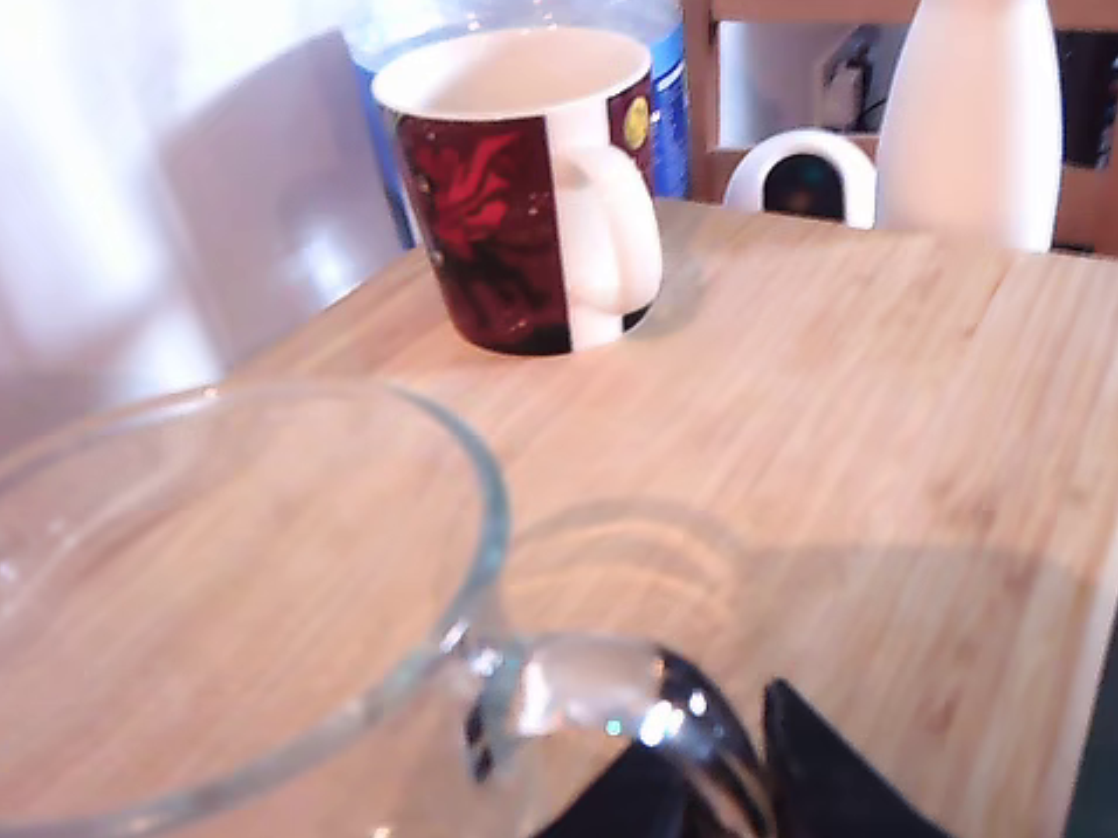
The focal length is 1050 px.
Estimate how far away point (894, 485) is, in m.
0.277
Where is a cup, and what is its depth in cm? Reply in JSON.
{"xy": [525, 122], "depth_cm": 27.6}
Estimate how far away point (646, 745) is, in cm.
11.1
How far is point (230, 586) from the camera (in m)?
0.260
